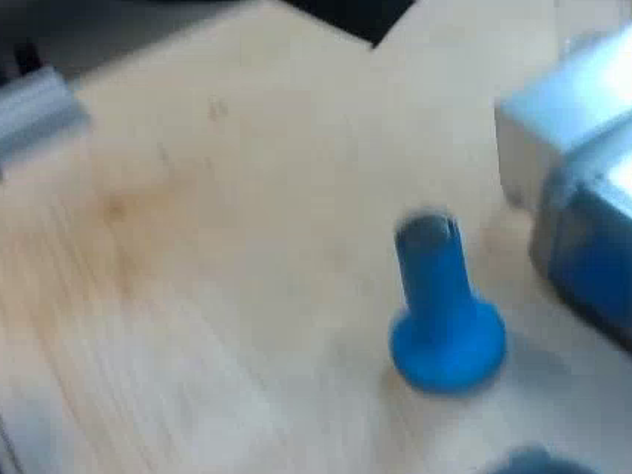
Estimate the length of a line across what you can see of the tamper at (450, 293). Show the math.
Actual size ≈ 7.4 cm
Edges: (445, 396), (455, 221)
Apparent size = √((455 - 445)² + (396 - 221)²) = 175 px
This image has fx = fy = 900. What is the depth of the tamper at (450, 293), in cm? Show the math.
Depth = focal length × actual size / apparent size = 900 × 7.4 / 175 = 38.1 cm
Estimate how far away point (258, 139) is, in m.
0.525
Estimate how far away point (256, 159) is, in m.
0.514
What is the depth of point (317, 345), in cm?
41.4
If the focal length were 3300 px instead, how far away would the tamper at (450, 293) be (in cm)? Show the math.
Depth = focal length × actual size / apparent size = 3300 × 7.4 / 175 = 139.5 cm
